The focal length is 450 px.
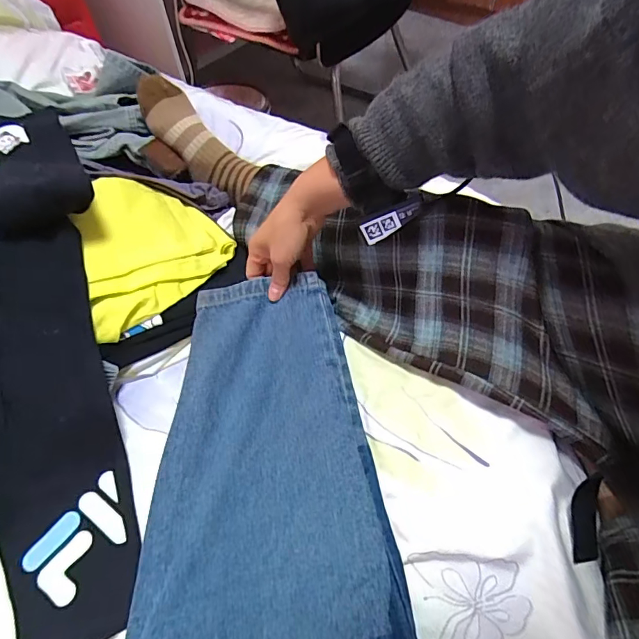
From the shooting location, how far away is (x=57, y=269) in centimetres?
47.0

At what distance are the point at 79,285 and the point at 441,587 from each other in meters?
0.445

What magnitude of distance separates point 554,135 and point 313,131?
492 millimetres

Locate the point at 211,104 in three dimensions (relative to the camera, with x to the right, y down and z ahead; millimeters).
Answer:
(-185, -371, 743)

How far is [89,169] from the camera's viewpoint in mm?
576

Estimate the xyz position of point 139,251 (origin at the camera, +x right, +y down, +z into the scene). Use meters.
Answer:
(-0.206, -0.080, 0.515)

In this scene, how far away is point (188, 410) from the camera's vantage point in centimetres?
45.1

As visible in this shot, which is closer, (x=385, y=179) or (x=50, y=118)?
(x=385, y=179)

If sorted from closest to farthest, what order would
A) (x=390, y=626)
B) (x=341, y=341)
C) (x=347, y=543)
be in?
(x=390, y=626) → (x=347, y=543) → (x=341, y=341)

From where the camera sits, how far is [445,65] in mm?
341

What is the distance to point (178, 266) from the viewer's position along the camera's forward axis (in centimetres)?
52.7

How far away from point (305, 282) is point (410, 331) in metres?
0.127

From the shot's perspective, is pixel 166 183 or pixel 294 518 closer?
pixel 294 518

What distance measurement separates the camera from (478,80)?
318 mm

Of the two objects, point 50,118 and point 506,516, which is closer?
point 506,516

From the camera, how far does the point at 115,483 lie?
17.28 inches

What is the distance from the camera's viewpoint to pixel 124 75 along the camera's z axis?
70.0cm

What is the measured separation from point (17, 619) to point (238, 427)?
221 millimetres

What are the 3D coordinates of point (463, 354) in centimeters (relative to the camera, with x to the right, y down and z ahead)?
(14.6, 3.3, 45.6)

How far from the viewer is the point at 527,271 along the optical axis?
398 mm

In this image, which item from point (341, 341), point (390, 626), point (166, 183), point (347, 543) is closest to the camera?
point (390, 626)

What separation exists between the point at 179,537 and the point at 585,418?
358 millimetres

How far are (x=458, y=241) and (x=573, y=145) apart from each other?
15.6cm
